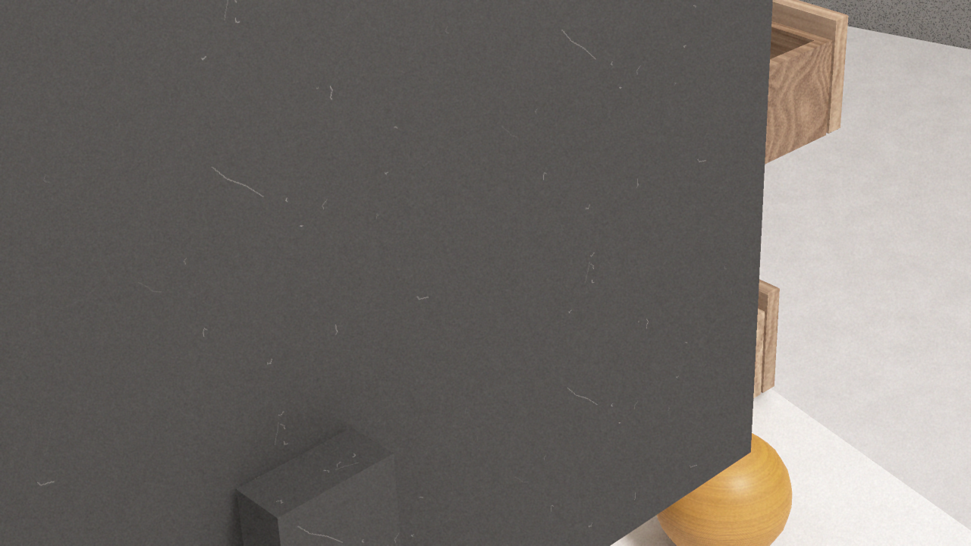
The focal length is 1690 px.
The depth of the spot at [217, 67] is 552mm.
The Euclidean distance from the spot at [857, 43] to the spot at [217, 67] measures 3516mm.
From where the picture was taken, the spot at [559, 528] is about 776mm away.
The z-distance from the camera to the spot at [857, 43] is 3906mm.
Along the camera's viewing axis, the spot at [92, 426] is 566mm out.
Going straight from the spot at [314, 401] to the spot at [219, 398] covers 46mm.
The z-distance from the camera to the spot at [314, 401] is 636mm.
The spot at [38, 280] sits 531mm from the camera.
